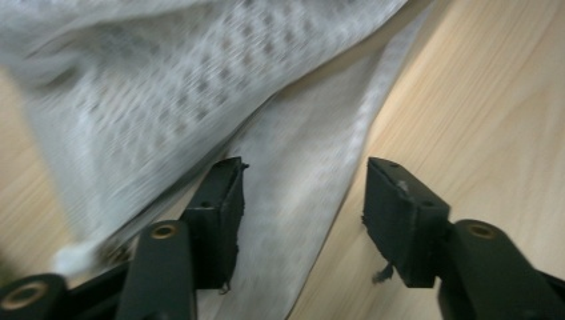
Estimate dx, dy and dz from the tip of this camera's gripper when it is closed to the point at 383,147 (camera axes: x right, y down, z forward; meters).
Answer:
(0.033, -0.013, 0.009)

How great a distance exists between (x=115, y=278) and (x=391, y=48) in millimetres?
140

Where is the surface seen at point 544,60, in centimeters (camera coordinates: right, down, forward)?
(11.9, -4.5, 13.1)

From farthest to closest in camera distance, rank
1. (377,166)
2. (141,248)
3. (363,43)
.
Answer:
1. (363,43)
2. (377,166)
3. (141,248)

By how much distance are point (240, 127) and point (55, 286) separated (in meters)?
0.072

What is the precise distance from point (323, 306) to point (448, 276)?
61 millimetres

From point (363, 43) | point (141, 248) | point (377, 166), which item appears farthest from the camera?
point (363, 43)

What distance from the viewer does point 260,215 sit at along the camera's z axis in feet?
0.326

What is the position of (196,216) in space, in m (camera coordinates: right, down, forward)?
(-0.021, 0.014, 0.070)

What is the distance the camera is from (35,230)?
0.122 metres

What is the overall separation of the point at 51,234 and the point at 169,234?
8.3cm

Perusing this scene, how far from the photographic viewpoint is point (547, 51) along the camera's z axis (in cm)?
13.2

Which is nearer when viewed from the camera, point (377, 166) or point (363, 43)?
point (377, 166)

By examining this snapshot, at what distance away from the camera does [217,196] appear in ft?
0.246

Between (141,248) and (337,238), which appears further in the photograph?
(337,238)

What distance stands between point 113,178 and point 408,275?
9.2cm

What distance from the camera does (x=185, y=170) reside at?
9.8 cm

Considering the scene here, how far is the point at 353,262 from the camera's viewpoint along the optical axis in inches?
4.48

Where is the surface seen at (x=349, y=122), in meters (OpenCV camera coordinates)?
(0.025, -0.014, 0.108)

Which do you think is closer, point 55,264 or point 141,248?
point 141,248

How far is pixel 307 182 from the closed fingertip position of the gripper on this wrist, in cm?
1.5

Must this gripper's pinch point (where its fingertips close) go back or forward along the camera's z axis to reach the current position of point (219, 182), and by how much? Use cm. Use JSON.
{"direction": "back", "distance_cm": 3.1}

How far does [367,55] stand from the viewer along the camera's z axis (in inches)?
4.89

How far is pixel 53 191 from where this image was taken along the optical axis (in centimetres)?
12.1

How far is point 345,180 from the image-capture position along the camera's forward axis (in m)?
0.099

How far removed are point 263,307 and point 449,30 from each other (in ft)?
0.501

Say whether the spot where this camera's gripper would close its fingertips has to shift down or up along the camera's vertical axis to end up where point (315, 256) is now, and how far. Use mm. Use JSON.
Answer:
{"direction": "down", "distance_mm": 31}
